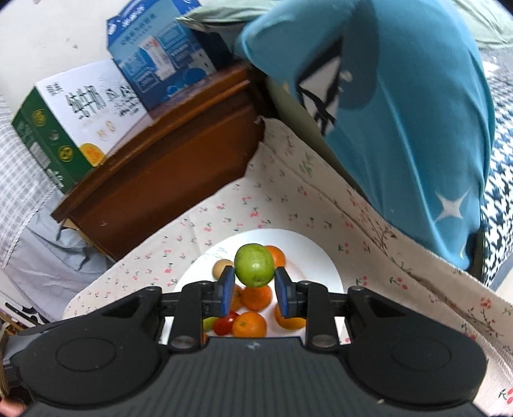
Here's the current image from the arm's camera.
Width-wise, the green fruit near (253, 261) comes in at 2.5 cm.
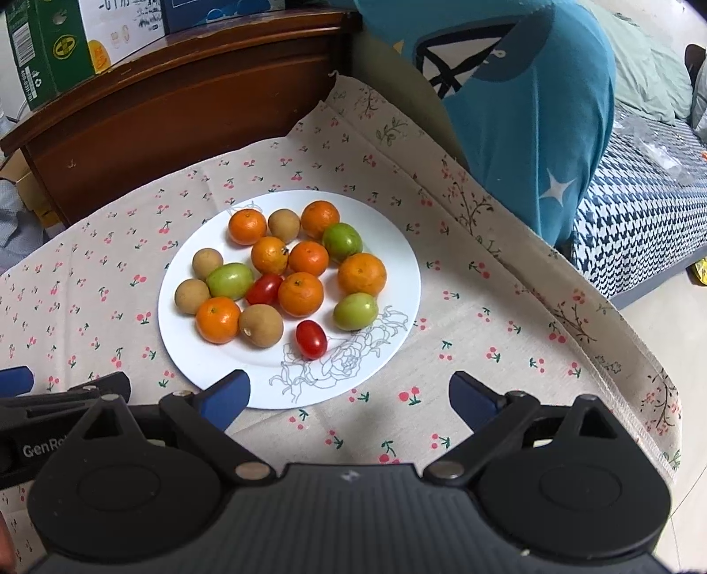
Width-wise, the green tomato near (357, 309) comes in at 3.0 cm.
